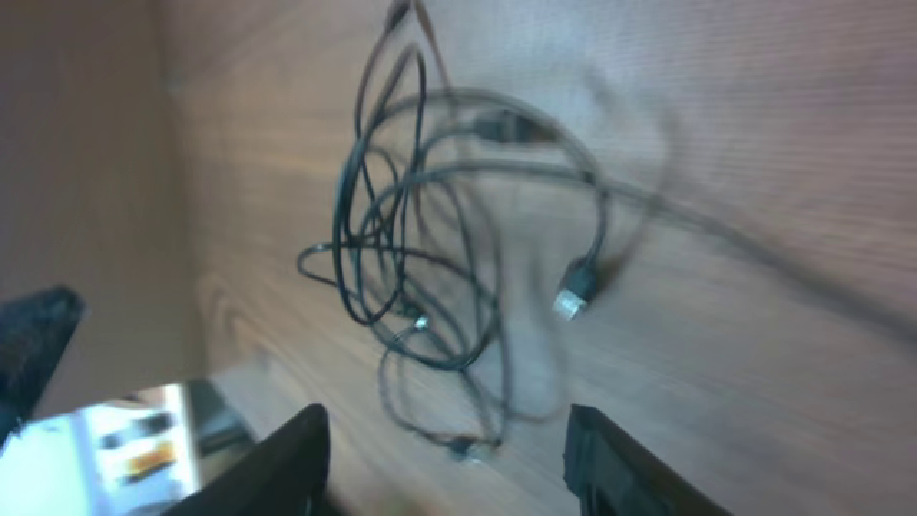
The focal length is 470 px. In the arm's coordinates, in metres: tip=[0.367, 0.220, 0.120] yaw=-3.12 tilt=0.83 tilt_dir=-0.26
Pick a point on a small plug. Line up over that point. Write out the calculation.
Small plug: pixel (581, 278)
Where the gripper would land: (692, 297)
Gap right in the image ≈ -0.047 m
Gap up in the image ≈ -0.001 m
Image right, in the arm's axes = (cos(yaw), sin(yaw)) = (cos(-3.12), sin(-3.12)) = (-1.000, -0.022)
Image up, in the arm's axes = (-sin(yaw), cos(yaw)) = (0.022, -1.000)
Move = gap right × image right + gap up × image up = -0.047 × (-1.000, -0.022) + (-0.001) × (0.022, -1.000) = (0.047, 0.002) m
Target = tip + move = (0.367, 0.220) + (0.047, 0.002) = (0.414, 0.222) m
Length of the move = √(0.047² + 0.002²) = 0.047 m
Lined up to begin with (within 0.02 m)? 0.047 ≥ 0.02, so no
